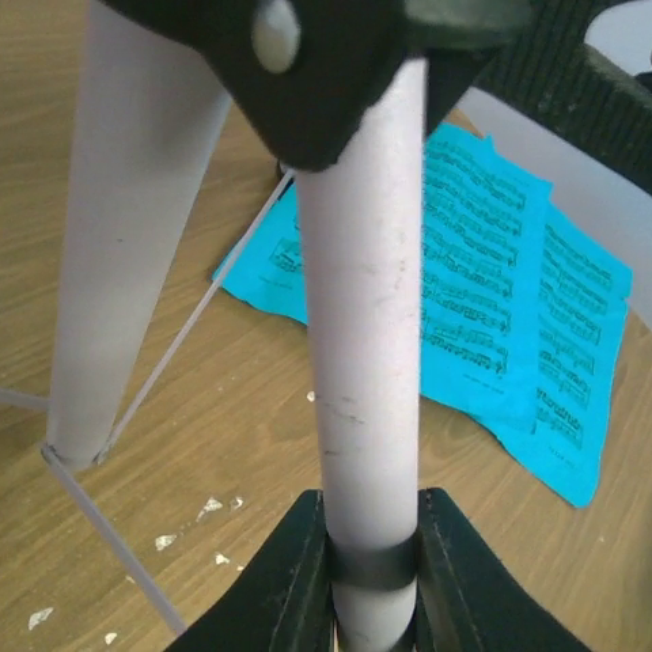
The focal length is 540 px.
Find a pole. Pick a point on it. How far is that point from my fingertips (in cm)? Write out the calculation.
Where the fingertips would meet: pixel (374, 522), depth ≈ 9.5 cm
Pole: pixel (361, 204), depth ≈ 4.9 cm
Ahead = object depth − fingertip depth = 4.9 − 9.5 = -4.6 cm
Right of the fingertips ≈ -0.2 cm
Down from the fingertips ≈ -4.6 cm
Total distance = √(ahead² + right² + down²) = √((-4.6)² + (-0.2)² + (-4.6)²) = 6.5 cm
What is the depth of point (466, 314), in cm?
36.3
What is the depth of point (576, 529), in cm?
34.7
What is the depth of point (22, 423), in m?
0.222
